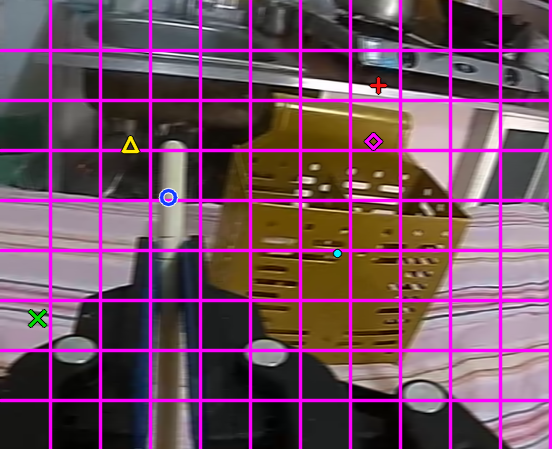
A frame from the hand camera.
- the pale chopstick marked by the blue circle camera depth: 13.6 centimetres.
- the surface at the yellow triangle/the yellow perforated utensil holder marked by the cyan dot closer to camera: The yellow perforated utensil holder marked by the cyan dot.
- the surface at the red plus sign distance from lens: 115.0 centimetres.
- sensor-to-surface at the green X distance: 32.0 centimetres.
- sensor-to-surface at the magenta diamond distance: 36.2 centimetres.
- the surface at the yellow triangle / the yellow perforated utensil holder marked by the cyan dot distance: 126.3 centimetres.
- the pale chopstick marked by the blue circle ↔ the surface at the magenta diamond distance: 25.3 centimetres.
